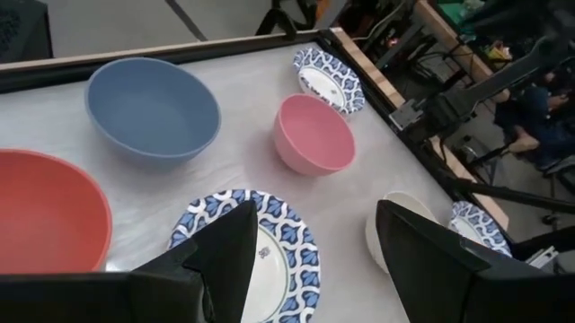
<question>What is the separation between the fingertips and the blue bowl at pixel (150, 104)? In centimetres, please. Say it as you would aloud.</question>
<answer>thirty-nine centimetres</answer>
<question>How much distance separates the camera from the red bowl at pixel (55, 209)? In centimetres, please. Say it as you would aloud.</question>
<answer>twenty-nine centimetres</answer>
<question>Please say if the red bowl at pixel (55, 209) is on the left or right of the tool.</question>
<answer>left</answer>
